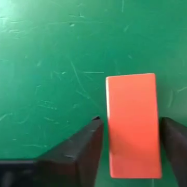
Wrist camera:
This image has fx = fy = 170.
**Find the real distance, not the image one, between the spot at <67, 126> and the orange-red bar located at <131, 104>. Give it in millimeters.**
roughly 54 mm

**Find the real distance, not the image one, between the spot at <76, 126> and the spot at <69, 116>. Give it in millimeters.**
roughly 9 mm

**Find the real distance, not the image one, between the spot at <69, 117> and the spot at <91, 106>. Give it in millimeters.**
roughly 18 mm

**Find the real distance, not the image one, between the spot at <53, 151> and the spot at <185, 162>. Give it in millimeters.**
roughly 57 mm

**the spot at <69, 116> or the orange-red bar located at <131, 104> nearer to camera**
The closer one is the orange-red bar located at <131, 104>.

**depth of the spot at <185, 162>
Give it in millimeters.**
Estimated at 71 mm.

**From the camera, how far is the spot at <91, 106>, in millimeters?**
I'd say 124 mm.

